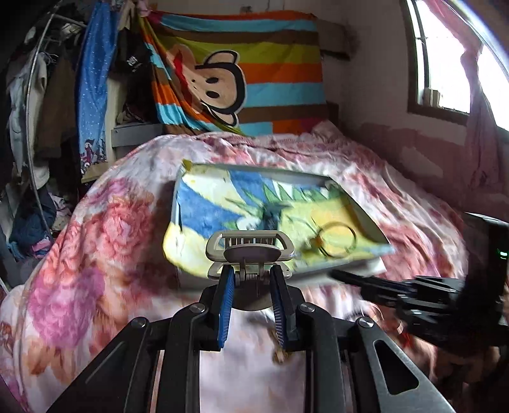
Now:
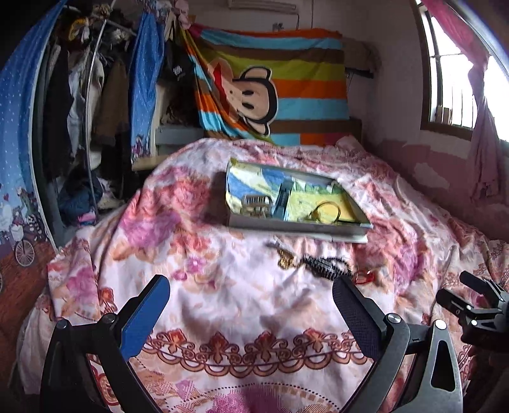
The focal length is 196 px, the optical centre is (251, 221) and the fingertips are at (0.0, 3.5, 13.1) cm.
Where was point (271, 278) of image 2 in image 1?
[265, 389]
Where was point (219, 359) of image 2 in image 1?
out of view
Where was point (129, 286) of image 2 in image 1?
out of view
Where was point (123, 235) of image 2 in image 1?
[33, 329]
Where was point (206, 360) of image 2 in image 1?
out of view
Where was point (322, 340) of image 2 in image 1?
out of view
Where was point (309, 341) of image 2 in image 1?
out of view
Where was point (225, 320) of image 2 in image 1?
out of view
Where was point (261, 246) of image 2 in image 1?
[239, 327]
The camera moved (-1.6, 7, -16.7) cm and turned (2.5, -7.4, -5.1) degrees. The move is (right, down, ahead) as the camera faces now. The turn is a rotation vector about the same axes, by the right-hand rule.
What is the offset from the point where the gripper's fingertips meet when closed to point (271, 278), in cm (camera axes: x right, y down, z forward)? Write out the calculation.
Match in image 1: (265, 389)
Lens distortion: too large to triangulate
Depth: about 28.4 cm
Right of the camera: about 3.1 cm
Down from the camera: about 8.6 cm
Offset = (right, down, depth) - fingertips = (3.1, 8.6, 28.4) - (0.0, 3.5, 13.1) = (3.1, 5.1, 15.3) cm
Between the fingers? no
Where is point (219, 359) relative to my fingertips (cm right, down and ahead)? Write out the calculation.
Match in image 1: out of view, so can't triangulate
Depth: about 15.9 cm
Right of the camera: about -3.2 cm
Down from the camera: about 13.8 cm
Offset = (right, down, depth) - fingertips = (-3.2, 13.8, 15.9) - (0.0, 3.5, 13.1) = (-3.2, 10.3, 2.8) cm
Between the fingers? no
